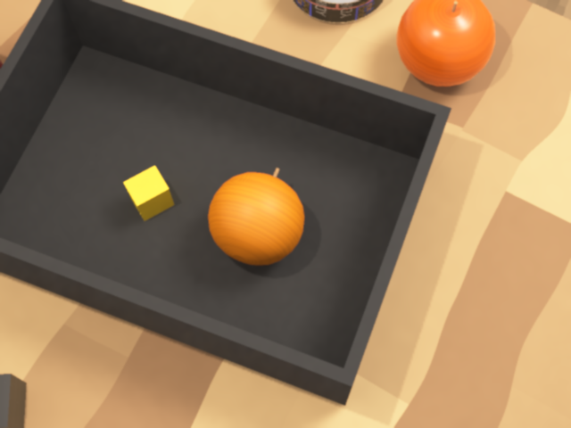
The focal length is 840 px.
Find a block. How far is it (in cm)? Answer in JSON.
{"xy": [149, 193], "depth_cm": 58.9}
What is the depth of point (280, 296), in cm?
59.2
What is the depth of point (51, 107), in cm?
64.9
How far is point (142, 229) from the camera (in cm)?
61.1
